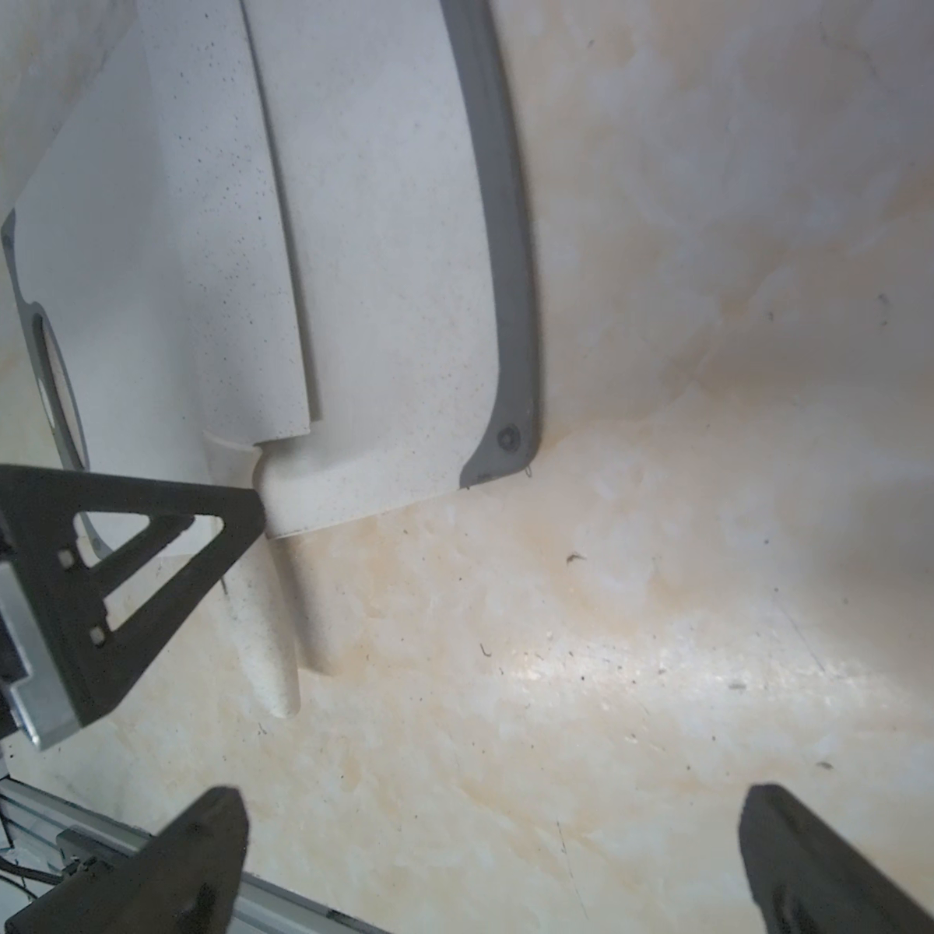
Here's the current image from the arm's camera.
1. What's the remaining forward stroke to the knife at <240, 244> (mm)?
~165mm.
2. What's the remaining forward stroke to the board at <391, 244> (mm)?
~126mm.
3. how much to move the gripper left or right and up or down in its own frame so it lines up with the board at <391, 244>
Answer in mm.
Left by 35mm, then up by 77mm.
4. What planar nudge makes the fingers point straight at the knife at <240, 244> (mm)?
Left by 104mm, then up by 74mm.
